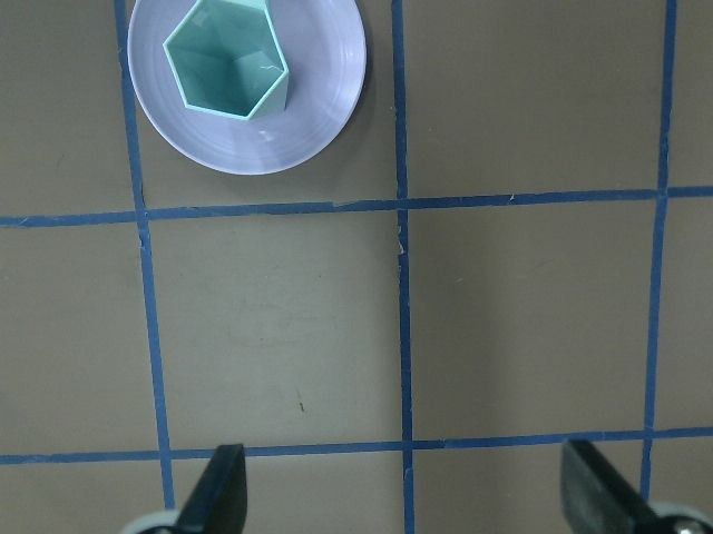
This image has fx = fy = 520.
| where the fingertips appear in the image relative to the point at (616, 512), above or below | Above |
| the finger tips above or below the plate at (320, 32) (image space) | Below |
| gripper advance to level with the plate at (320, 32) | 0.323 m |
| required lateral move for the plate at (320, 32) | Left |
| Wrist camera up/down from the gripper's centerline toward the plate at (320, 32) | Up |
